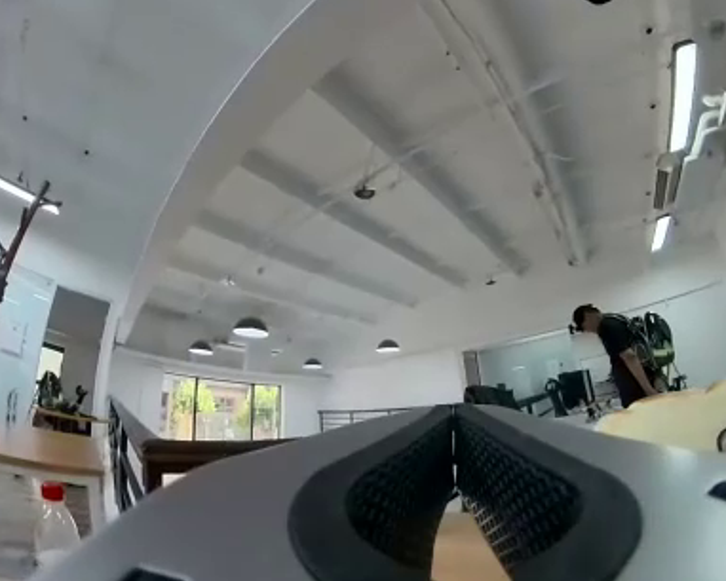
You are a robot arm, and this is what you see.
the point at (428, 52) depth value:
1.90 m
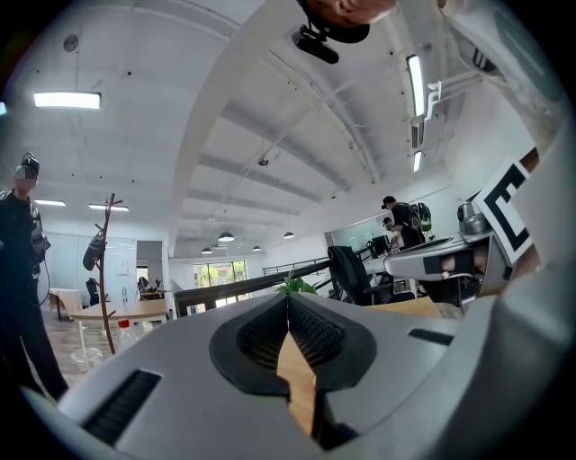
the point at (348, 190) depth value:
5.33 m
